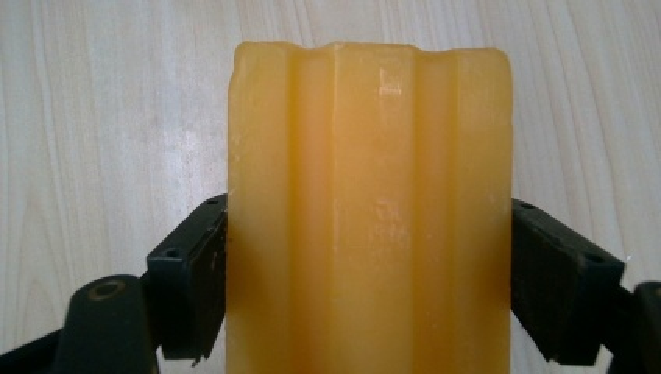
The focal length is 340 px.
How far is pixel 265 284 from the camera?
0.254ft

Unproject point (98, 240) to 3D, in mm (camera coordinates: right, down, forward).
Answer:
(-118, 28, 173)

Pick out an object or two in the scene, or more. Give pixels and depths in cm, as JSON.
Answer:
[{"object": "yellow-orange block", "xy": [367, 203], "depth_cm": 7.6}]

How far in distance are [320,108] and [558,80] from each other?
0.169 m

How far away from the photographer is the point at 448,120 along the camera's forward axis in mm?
78

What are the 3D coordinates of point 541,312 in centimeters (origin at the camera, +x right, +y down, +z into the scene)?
(4.6, 2.8, 7.4)

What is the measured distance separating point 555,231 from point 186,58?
0.184 metres

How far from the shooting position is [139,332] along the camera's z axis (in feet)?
0.172

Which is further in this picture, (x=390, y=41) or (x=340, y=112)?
(x=390, y=41)

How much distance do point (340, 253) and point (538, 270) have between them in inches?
1.72

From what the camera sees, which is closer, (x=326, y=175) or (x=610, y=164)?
(x=326, y=175)

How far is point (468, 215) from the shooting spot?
0.253 ft

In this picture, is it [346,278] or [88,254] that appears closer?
[346,278]

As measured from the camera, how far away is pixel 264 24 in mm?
184

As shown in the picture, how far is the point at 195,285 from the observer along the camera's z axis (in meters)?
0.067

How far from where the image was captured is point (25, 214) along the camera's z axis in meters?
0.173

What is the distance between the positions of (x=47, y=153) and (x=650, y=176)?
31.9cm

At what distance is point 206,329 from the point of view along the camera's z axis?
2.86 inches
